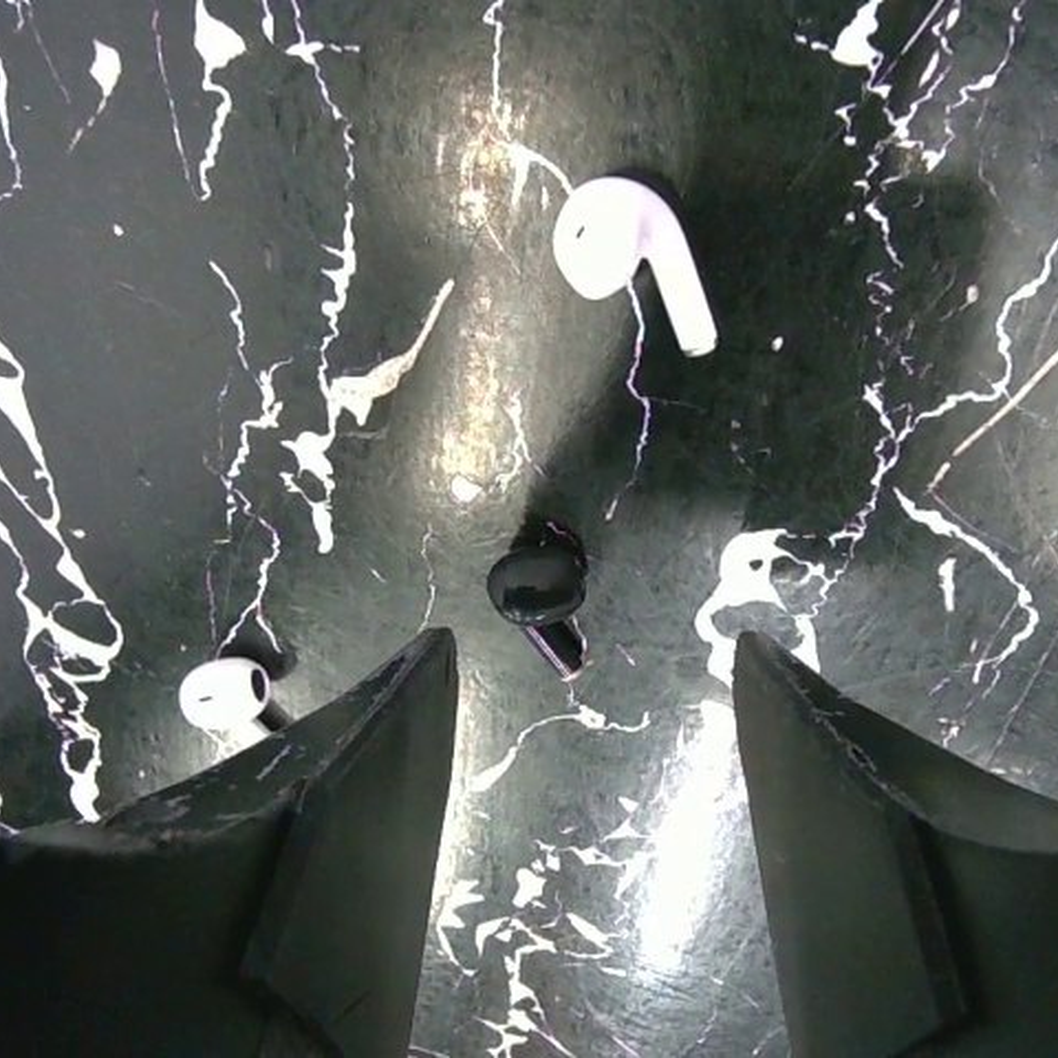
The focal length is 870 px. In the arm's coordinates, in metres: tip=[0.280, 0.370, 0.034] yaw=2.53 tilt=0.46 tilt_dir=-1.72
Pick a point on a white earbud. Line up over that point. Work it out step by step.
White earbud: at (618, 225)
Where the gripper would land: (615, 586)
Gap right in the image ≈ 0.003 m
Gap up in the image ≈ 0.068 m
Image right, in the arm's axes = (cos(yaw), sin(yaw)) = (cos(2.53), sin(2.53)) = (-0.819, 0.574)
Image up, in the arm's axes = (-sin(yaw), cos(yaw)) = (-0.574, -0.819)
Move = gap right × image right + gap up × image up = 0.003 × (-0.819, 0.574) + 0.068 × (-0.574, -0.819) = (-0.041, -0.054) m
Target = tip + move = (0.280, 0.370) + (-0.041, -0.054) = (0.239, 0.316) m
Distance to move = √((-0.041)² + (-0.054)²) = 0.068 m
Lined up before the move (within 0.02 m)? 0.068 ≥ 0.02, so no
